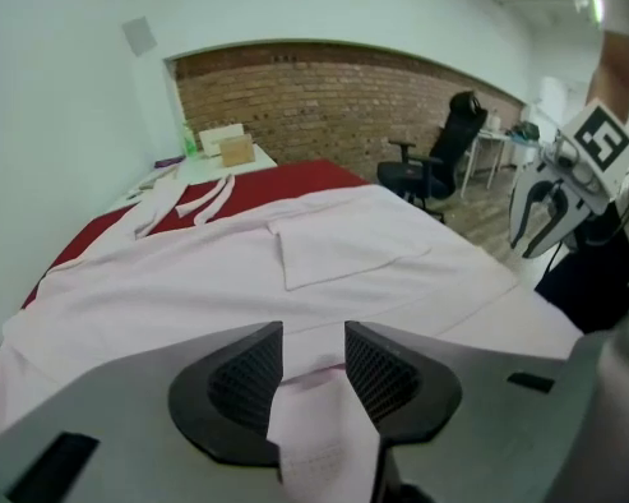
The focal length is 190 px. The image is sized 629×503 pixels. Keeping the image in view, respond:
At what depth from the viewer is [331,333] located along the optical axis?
0.480ft

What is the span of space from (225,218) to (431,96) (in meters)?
2.414

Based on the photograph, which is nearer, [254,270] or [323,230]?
[254,270]

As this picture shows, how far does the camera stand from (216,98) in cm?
98.8

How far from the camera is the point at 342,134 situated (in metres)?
1.446

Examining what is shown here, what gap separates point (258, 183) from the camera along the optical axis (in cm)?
43.0

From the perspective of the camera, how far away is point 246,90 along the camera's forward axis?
40.26 inches

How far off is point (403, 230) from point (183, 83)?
157.6cm

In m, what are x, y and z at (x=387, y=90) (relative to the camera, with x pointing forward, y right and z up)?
(1.316, 0.664, 1.429)

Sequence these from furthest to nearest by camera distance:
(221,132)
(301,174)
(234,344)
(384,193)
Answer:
1. (221,132)
2. (301,174)
3. (384,193)
4. (234,344)

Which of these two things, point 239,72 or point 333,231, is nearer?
point 333,231

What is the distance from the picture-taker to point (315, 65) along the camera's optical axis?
3.458 feet

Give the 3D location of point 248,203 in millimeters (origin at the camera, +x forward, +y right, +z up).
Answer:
(350, -128, 91)

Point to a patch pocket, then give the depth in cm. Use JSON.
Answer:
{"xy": [348, 244], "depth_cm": 23.1}

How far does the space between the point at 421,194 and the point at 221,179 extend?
1.261 m

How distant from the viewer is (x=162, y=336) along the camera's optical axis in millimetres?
137

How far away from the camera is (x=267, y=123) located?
1.211 metres

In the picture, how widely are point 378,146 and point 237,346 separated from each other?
1.969 metres
